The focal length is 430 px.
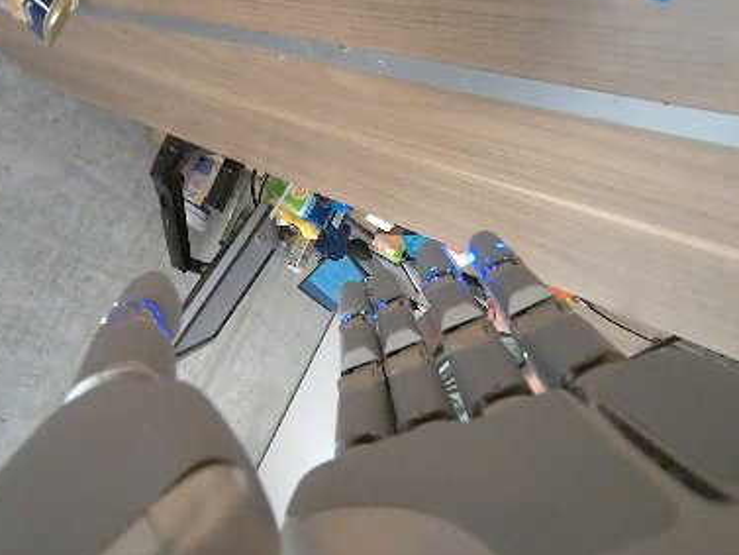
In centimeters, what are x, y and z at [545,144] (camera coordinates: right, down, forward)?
(11.2, -7.8, 30.6)

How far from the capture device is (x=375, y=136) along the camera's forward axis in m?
0.36

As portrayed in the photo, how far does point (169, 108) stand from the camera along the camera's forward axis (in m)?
0.44

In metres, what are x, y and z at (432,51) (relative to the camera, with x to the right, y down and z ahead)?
(0.032, -0.113, 0.254)

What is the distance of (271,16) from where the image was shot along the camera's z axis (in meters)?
0.27

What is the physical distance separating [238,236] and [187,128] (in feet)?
1.12

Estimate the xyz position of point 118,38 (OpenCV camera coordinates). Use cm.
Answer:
(-20.3, -17.6, 34.1)

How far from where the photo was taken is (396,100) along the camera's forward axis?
310 millimetres

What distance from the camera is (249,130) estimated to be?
0.43 metres

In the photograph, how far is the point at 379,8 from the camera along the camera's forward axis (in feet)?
0.77

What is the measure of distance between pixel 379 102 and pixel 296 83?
0.06 metres

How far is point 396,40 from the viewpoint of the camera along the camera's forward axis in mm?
253

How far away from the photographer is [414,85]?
287 millimetres

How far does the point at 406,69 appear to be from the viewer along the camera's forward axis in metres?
0.27
